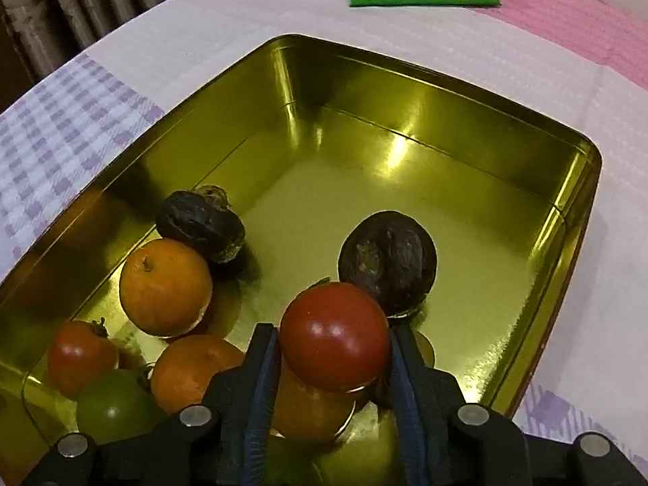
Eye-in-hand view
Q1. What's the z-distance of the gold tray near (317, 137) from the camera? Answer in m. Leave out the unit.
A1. 0.226

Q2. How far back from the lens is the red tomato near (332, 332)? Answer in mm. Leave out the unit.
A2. 102

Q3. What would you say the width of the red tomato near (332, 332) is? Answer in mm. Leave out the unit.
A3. 29

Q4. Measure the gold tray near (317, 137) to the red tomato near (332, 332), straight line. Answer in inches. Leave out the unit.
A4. 5.7

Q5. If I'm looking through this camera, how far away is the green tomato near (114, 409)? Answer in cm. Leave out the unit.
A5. 12.0

